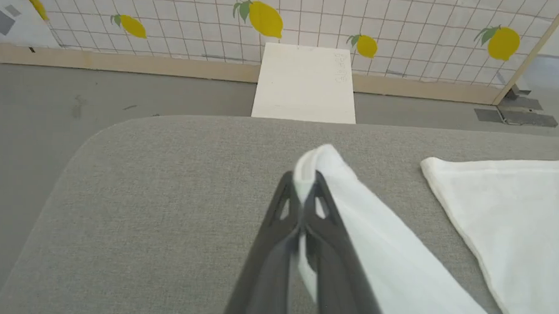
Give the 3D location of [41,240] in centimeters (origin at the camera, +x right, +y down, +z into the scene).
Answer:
(-21.4, 7.5, 27.6)

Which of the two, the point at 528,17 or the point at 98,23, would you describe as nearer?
the point at 528,17

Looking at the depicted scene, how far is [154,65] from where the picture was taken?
0.893m

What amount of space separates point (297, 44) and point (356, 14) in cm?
16.2

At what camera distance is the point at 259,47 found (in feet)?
2.672

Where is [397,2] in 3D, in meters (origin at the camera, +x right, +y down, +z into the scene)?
(0.268, -0.351, 0.683)

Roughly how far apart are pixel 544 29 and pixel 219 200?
87.1cm

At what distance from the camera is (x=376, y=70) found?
83.7 centimetres

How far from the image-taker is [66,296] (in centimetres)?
24.3

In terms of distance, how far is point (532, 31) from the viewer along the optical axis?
0.699 meters

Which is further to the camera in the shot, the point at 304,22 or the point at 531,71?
the point at 531,71

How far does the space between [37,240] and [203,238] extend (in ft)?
0.500

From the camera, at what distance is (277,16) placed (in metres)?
0.739

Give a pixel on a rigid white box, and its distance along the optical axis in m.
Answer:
[305, 85], 0.709 m

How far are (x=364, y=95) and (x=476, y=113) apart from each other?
0.330m

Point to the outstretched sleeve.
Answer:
(392, 269)

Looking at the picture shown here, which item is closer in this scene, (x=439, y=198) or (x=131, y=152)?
(x=439, y=198)

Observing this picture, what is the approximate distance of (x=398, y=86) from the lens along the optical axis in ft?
2.859

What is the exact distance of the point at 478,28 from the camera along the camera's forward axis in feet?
2.328
